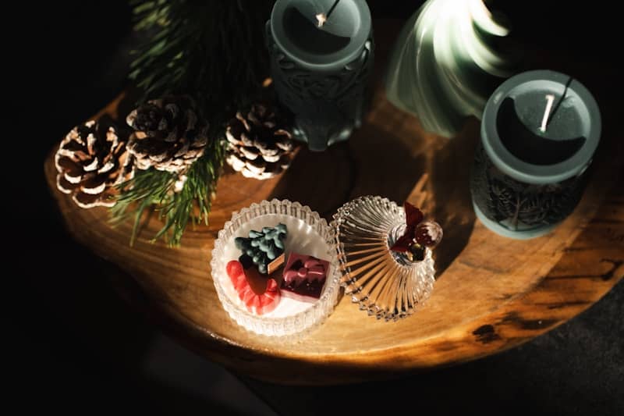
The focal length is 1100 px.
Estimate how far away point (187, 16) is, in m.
0.73
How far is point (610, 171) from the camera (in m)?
0.73
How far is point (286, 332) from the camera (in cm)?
70.4
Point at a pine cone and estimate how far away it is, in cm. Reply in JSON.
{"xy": [92, 165], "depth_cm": 70.6}
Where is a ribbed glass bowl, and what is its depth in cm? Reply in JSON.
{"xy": [296, 241], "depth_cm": 72.1}
